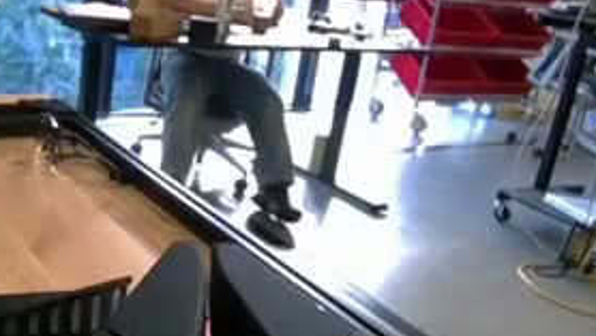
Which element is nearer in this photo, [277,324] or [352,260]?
[277,324]

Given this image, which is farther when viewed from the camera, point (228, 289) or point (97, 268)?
point (97, 268)

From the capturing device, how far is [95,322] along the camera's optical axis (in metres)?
0.41

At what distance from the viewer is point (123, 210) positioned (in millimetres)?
604

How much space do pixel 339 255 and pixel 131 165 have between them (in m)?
2.22

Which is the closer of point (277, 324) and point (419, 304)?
point (277, 324)

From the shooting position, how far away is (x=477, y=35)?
4.73 meters

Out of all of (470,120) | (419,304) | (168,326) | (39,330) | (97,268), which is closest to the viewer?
(168,326)

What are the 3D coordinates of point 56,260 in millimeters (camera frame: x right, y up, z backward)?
(-180, -70, -499)

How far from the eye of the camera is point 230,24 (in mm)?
2619

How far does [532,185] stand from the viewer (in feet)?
13.02

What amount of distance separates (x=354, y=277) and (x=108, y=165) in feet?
6.79

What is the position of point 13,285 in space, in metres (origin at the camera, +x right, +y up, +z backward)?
(-0.194, -0.082, -0.451)

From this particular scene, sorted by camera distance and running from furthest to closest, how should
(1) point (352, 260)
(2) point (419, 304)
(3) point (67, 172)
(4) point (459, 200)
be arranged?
(4) point (459, 200) → (1) point (352, 260) → (2) point (419, 304) → (3) point (67, 172)

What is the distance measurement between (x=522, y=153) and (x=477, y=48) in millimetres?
707

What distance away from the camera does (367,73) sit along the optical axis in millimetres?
4269

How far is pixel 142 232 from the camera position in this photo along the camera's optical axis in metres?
0.57

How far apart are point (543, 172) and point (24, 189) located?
3.39 metres

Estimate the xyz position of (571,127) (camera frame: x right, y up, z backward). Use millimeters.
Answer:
(1349, 210, -3906)

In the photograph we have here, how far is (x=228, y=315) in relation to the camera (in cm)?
8.8

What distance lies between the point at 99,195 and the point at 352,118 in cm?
376.4

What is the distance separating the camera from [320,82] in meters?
3.93

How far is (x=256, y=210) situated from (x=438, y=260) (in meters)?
0.75
